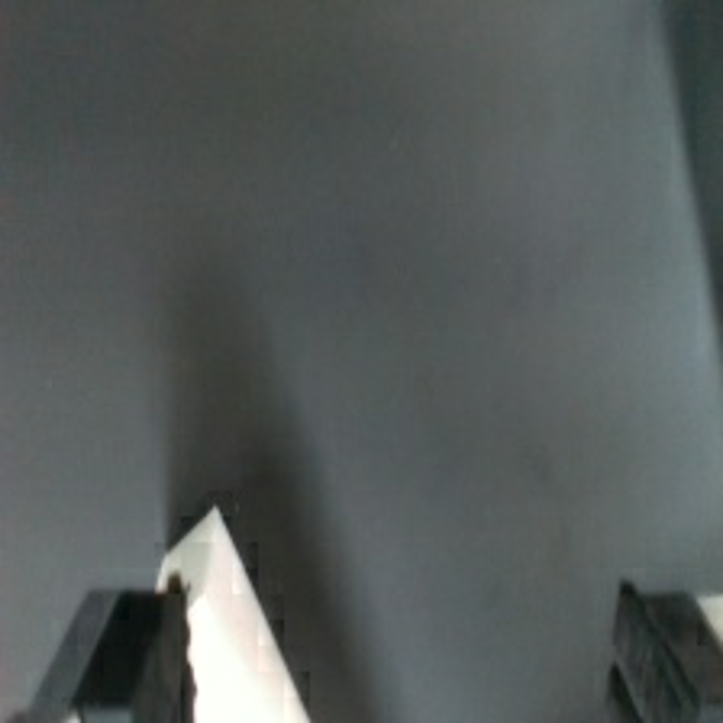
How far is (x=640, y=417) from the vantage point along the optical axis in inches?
7.22

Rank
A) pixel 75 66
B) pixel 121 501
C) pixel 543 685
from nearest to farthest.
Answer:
1. pixel 75 66
2. pixel 121 501
3. pixel 543 685

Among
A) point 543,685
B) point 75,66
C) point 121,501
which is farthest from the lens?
point 543,685

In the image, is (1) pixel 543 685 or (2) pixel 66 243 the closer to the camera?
(2) pixel 66 243

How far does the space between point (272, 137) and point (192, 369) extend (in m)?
0.05

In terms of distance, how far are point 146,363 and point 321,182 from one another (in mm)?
63

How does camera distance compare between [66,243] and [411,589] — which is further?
[411,589]

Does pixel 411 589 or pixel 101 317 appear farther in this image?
pixel 411 589

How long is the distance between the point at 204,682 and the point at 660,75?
7.39 inches

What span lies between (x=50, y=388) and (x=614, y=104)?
183 millimetres

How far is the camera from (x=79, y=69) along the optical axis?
0.14 metres

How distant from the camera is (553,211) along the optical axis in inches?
6.52

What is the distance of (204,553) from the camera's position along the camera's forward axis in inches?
6.64

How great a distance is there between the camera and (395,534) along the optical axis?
181mm

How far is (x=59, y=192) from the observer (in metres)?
0.15

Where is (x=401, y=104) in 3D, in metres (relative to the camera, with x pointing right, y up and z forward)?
(0.011, 0.043, 0.154)

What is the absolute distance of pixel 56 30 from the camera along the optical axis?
0.461 ft

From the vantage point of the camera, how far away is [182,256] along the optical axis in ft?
0.51

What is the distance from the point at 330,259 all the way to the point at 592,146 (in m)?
0.09

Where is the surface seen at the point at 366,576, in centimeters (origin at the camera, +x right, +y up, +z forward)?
(0.0, -4.5, 18.3)

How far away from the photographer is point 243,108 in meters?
0.15

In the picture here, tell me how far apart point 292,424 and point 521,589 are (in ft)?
0.30

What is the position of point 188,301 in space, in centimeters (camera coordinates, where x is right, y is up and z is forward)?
(-5.5, 0.9, 15.8)
